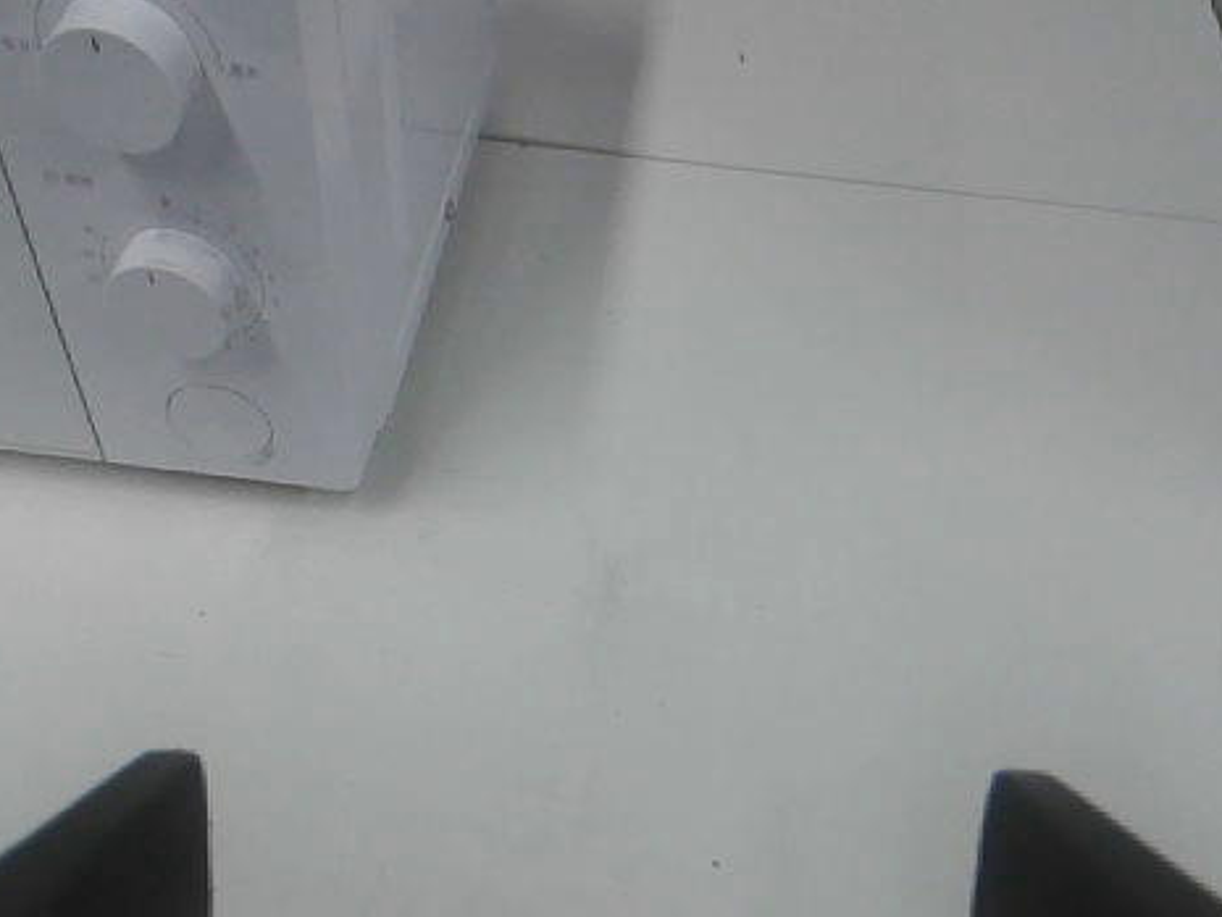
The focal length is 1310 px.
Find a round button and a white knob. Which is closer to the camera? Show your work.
Round button: at (219, 421), depth ≈ 43.9 cm
White knob: at (119, 61), depth ≈ 32.2 cm
Depths: 32.2 < 43.9
Closer to the camera: white knob
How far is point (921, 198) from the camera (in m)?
0.613
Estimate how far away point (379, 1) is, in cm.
39.5
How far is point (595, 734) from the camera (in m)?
0.424
